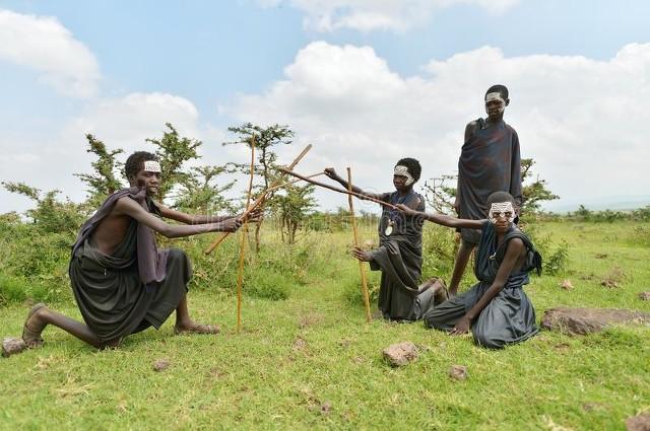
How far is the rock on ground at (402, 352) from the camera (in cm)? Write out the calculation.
Edge pixels: (383, 357), (418, 350)
Physical span: about 28.2 cm
Span in pixels = sqrt((418 - 383)^2 + (357 - 350)^2) = 36 px
Focal length: about 470 px
Depth = focal length * physical span / span in pixels = 470 * 28.2 / 36 = 368.2 cm
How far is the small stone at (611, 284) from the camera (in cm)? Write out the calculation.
Edge pixels: (600, 282), (619, 285)
Physical span: about 28.7 cm
Span in pixels = sqrt((619 - 600)^2 + (285 - 282)^2) = 19 px
Depth = focal length * physical span / span in pixels = 470 * 28.7 / 19 = 709.9 cm
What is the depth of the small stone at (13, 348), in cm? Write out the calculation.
Edge pixels: (0, 347), (27, 347)
Physical span: about 24.0 cm
Span in pixels = 27 - 0 = 27 px
Depth = focal length * physical span / span in pixels = 470 * 24.0 / 27 = 417.8 cm
